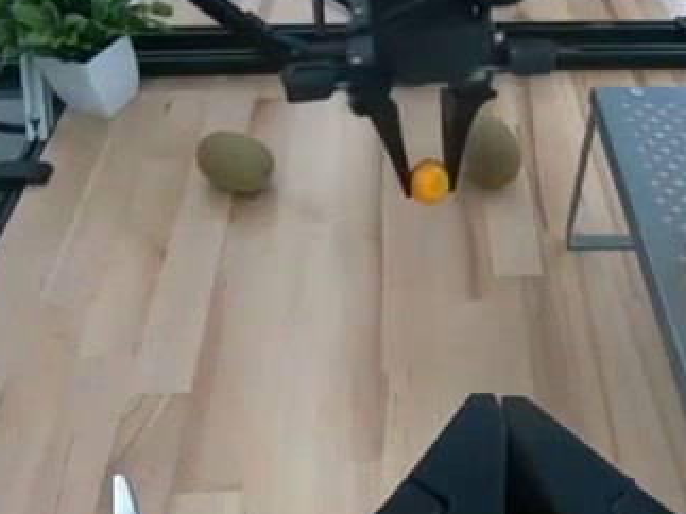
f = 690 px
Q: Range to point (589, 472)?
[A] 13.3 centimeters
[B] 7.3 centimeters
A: B
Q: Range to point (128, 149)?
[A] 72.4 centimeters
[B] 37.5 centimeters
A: A
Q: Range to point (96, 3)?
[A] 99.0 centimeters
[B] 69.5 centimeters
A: B
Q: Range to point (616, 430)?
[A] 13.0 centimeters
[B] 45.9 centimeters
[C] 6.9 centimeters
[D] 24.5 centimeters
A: B
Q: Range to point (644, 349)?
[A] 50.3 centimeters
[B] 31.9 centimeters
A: A
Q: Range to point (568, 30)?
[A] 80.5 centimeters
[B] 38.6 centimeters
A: A
